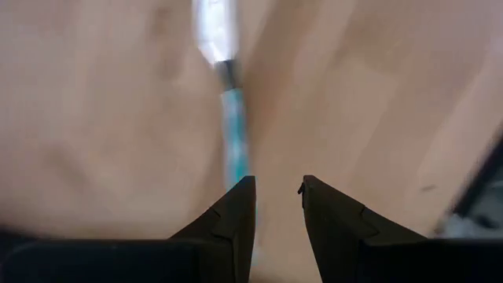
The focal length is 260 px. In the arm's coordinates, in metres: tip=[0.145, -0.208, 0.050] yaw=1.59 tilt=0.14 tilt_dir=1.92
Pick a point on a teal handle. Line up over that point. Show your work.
Teal handle: at (234, 138)
Spot straight below the gripper: (258, 148)
Error right in the image ~ -0.015 m
Error up in the image ~ 0.007 m
Image right, in the arm's axes = (cos(yaw), sin(yaw)) = (cos(1.59), sin(1.59)) = (-0.019, 1.000)
Image up, in the arm's axes = (-sin(yaw), cos(yaw)) = (-1.000, -0.019)
Move = error right * image right + error up * image up = -0.015 * (-0.019, 1.000) + 0.007 * (-1.000, -0.019) = (-0.007, -0.015) m
Target = tip + move = (0.145, -0.208) + (-0.007, -0.015) = (0.138, -0.223) m
Length of the move = sqrt((-0.007)**2 + (-0.015)**2) = 0.017 m
Lined up already (within 0.02 m)? 0.017 < 0.02, so yes
